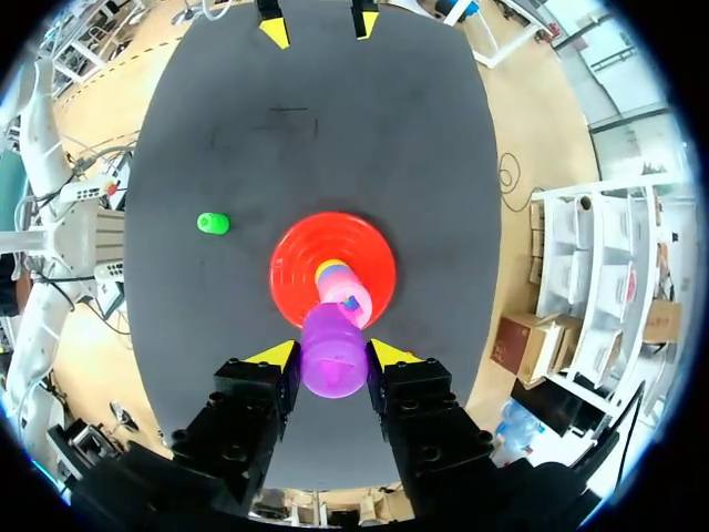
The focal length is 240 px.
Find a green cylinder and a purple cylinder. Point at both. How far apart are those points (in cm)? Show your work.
Green cylinder: at (211, 222), depth ~ 25.6 cm
Purple cylinder: at (334, 359), depth ~ 9.2 cm
Difference in the image plane ~ 18.0 cm
Depth difference = 25.6 - 9.2 = 16.4 cm
Total distance = sqrt(difference in the image plane**2 + depth difference**2) = sqrt(18.0**2 + 16.4**2) = 24.4 cm
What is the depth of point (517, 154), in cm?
111.4
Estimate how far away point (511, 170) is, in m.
1.119
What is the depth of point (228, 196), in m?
0.306
